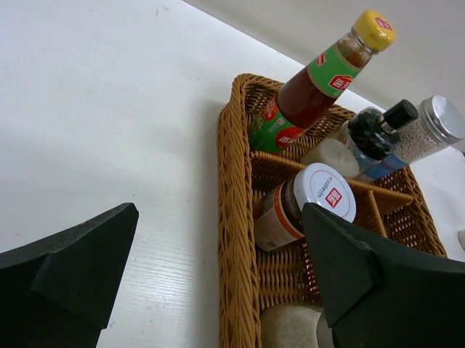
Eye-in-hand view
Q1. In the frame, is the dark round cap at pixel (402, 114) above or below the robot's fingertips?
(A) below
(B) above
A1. B

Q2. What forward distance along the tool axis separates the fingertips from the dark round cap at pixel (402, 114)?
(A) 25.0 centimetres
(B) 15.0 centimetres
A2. B

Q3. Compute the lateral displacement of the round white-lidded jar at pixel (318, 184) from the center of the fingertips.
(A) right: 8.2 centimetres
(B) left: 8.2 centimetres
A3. A

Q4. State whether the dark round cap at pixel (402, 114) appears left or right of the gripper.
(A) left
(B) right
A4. B

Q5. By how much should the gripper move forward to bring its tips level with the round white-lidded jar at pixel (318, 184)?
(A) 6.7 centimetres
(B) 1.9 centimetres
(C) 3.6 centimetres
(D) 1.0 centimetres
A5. A

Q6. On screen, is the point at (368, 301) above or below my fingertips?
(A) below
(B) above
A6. A

